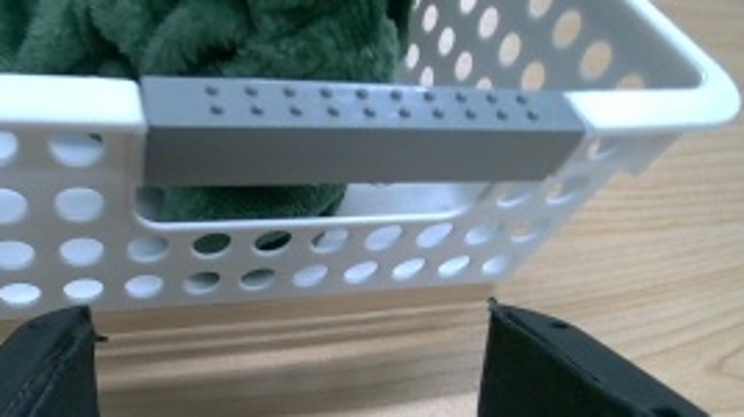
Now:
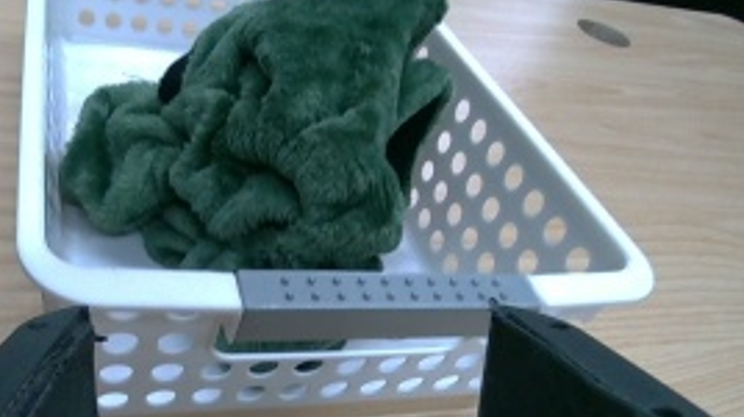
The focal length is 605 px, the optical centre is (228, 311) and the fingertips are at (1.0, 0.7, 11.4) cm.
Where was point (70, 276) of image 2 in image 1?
out of view
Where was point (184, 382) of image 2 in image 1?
[109, 267]
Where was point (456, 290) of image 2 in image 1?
[465, 106]
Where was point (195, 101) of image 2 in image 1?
out of view
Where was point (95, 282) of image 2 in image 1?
out of view
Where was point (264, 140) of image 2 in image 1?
out of view
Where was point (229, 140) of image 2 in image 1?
out of view
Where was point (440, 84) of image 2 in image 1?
out of view
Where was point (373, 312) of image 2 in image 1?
[344, 134]
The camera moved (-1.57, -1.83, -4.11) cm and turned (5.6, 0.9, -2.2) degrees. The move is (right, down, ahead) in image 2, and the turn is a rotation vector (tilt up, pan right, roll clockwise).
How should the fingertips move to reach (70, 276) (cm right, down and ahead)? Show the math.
Match in image 1: out of view, so can't triangulate
Depth ~ 12.6 cm
Right of the camera = (x - centre x) * depth / focal length = (70 - 228) * 12.6 / 605 = -3.3 cm
Down from the camera = (y - centre y) * depth / focal length = (276 - 311) * 12.6 / 605 = -0.7 cm
From the fingertips = (right, down, depth) - fingertips = (-3.3, -0.7, 12.6) - (1.0, 0.7, 11.4) = (-4.3, -1.4, 1.2) cm
Would the fingertips close on that exact spot? no
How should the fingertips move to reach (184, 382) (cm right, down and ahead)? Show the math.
Match in image 1: (109, 267)
Lens distortion: small
With the camera's turn undone = (109, 267) rotated by (-5.6, -0.9, 2.2) degrees = (100, 321)
Parallax in x = 100 - 184 = -84 px
Pixels from centre = 100 - 228 = -128 px
Depth = (focal length * move right - pixels from centre * move ahead) / parallax = (605 * (-1.57) - (-128) * (-4.11)) / (-84) = (-949.85 - 526.08) / (-84) = -1475.93 / (-84) = 17.6 cm
Right of the camera = (x - centre x) * depth / focal length = (184 - 228) * 17.6 / 605 = -1.3 cm
Down from the camera = (y - centre y) * depth / focal length = (382 - 311) * 17.6 / 605 = 2.1 cm
From the fingertips = (right, down, depth) - fingertips = (-1.3, 2.1, 17.6) - (1.0, 0.7, 11.4) = (-2.3, 1.4, 6.2) cm
Would the fingertips close on that exact spot? no
